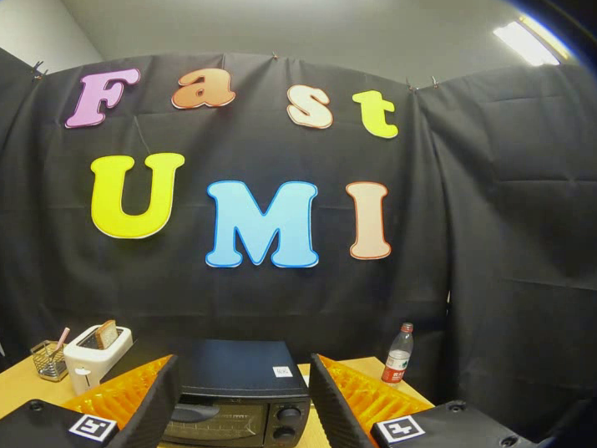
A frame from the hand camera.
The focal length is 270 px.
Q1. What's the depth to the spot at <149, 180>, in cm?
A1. 70.8cm

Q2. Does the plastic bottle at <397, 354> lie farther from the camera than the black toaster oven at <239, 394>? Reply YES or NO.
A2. YES

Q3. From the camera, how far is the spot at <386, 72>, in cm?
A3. 102.2cm

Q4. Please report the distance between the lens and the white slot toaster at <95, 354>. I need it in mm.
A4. 351mm

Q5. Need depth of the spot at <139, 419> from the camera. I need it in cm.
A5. 5.6cm

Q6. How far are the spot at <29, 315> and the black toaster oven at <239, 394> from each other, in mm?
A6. 850mm

